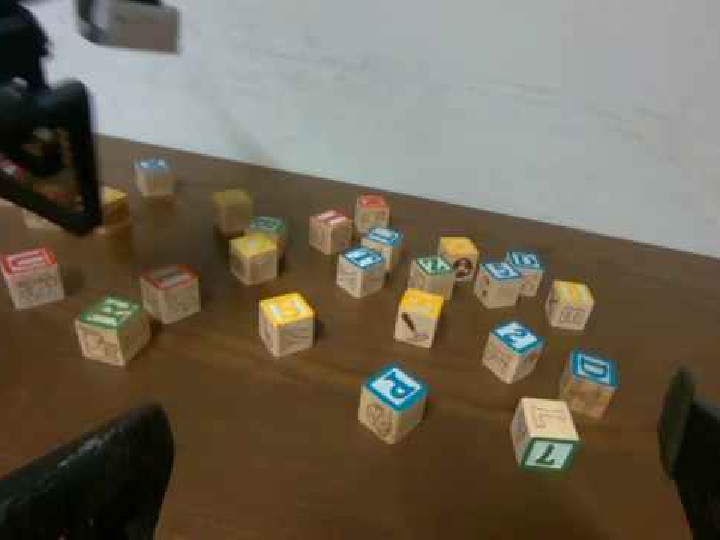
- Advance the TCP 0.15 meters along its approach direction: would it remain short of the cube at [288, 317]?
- Yep.
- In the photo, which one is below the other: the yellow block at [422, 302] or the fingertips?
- The fingertips.
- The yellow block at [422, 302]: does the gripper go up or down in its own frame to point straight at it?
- Down.
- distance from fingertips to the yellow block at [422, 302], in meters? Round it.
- 0.28 meters.
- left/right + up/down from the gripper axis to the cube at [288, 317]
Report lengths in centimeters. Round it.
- Left by 9 centimeters / down by 10 centimeters.
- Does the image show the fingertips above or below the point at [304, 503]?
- Above.
